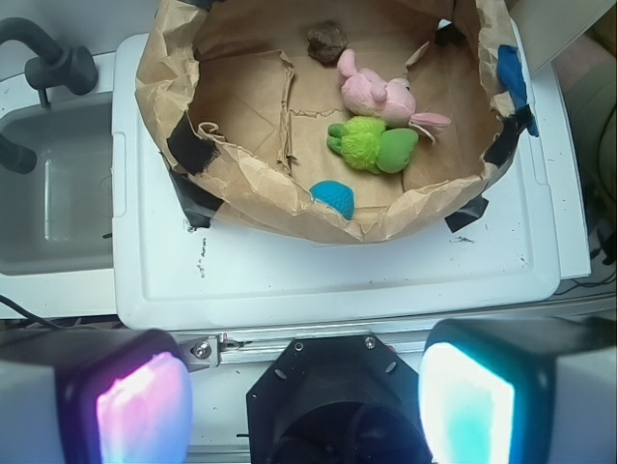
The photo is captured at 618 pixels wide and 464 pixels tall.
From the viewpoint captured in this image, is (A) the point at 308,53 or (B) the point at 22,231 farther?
(B) the point at 22,231

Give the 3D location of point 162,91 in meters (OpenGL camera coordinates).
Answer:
(-0.078, 0.087, -0.185)

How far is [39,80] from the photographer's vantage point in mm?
300

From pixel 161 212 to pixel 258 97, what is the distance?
0.461ft

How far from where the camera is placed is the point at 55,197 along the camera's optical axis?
0.38 m

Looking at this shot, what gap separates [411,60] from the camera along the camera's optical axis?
26.8 centimetres

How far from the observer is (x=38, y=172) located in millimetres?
373

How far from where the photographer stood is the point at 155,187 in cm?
29.9

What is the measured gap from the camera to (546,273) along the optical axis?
276 millimetres

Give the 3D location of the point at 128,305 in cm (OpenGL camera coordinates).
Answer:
(-15.3, -6.4, -28.9)

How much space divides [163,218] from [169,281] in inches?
2.31

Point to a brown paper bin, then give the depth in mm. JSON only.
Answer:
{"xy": [252, 189], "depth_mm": 170}

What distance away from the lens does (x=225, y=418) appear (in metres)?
0.28

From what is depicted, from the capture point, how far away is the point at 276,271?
28.7 centimetres

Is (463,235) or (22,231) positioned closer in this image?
(463,235)

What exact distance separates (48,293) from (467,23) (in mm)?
446

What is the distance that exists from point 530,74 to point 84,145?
49.9 centimetres

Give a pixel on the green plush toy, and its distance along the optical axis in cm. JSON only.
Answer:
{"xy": [371, 145], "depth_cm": 25.5}

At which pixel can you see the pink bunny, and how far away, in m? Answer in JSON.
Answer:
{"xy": [379, 96], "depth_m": 0.249}

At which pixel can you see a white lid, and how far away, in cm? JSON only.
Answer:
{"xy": [338, 275], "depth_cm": 28.4}
